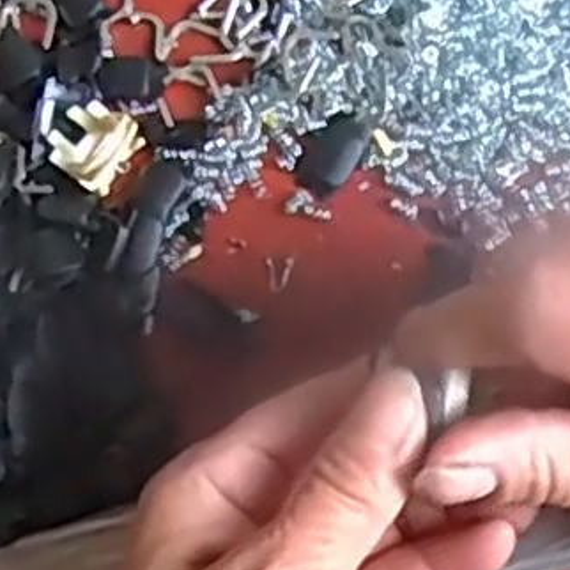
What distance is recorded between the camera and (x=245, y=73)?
32.3 cm

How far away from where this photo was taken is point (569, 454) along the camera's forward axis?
0.718 feet

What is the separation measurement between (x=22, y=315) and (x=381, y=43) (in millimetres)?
126

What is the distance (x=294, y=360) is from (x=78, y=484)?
0.065 meters

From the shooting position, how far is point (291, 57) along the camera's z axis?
32.2cm

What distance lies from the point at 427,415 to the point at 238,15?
0.157 meters

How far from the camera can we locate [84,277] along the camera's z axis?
308 millimetres

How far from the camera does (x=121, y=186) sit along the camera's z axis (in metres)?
0.317

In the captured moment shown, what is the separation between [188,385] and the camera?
305 millimetres

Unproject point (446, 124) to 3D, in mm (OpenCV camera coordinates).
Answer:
(47, -46, 312)

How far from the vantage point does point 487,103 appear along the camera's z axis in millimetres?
311

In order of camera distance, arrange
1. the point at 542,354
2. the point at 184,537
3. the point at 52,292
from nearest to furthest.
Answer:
the point at 542,354, the point at 184,537, the point at 52,292

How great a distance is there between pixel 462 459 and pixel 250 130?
0.139 metres

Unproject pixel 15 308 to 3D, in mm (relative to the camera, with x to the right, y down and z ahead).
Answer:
(-72, 6, 305)

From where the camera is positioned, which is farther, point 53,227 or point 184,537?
point 53,227

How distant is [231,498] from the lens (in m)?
0.231

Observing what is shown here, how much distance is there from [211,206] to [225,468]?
103 mm

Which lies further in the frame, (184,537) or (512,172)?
(512,172)

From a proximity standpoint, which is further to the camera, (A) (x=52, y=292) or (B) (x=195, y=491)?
(A) (x=52, y=292)

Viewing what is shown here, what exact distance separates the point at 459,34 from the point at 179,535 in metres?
0.166

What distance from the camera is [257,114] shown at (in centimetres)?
32.0

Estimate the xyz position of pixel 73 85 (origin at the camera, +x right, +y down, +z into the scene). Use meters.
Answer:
(-0.060, -0.057, 0.316)

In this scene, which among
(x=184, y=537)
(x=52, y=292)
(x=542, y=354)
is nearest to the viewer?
(x=542, y=354)
